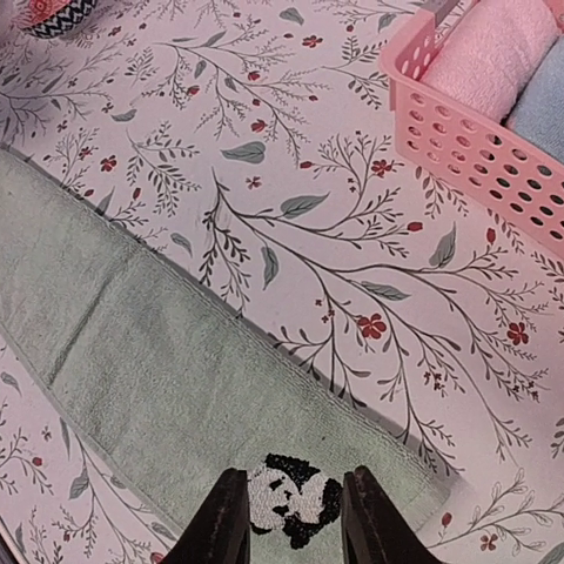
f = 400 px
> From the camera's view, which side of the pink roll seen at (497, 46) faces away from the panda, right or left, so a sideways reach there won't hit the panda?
Right
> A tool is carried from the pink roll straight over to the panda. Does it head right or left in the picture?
Left
